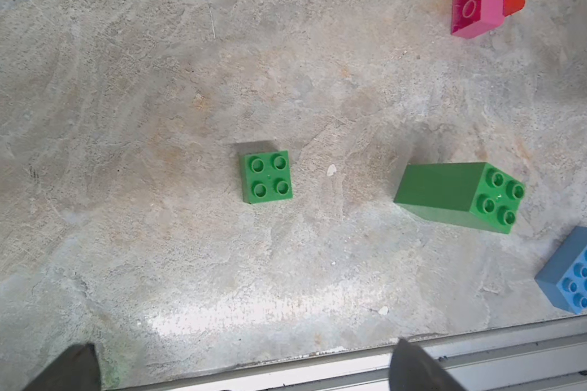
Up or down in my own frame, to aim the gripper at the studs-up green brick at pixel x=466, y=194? down
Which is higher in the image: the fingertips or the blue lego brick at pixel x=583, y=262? the blue lego brick at pixel x=583, y=262
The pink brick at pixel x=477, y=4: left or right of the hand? right
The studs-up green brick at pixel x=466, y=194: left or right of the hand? right
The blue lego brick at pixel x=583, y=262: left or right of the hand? right
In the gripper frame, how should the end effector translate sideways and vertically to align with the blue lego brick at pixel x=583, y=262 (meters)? 0.279 meters to the right; 0.132 meters down
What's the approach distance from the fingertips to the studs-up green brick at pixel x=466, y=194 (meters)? 0.131 meters
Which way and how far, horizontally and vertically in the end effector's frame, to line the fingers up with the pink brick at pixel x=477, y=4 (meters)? 0.182 meters to the right; 0.047 meters up
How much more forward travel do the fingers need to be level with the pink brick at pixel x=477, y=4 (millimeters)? 246 millimeters
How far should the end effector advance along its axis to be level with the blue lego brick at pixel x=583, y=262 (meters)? 0.173 meters
